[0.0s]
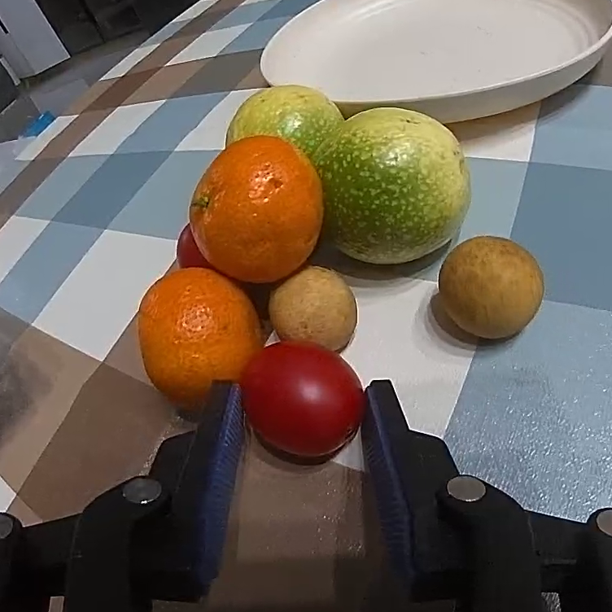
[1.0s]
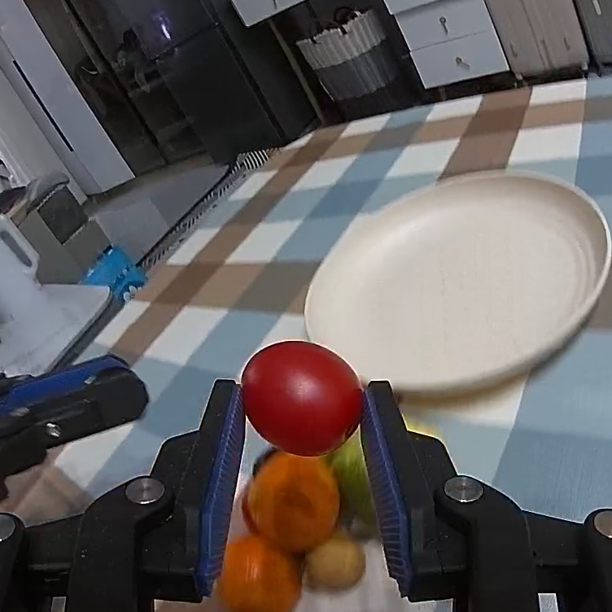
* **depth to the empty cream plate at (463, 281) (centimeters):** 31.2
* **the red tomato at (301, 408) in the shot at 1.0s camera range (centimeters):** 11.5
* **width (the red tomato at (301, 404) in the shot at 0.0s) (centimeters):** 3.2
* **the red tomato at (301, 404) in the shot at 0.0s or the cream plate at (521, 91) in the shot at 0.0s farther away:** cream plate
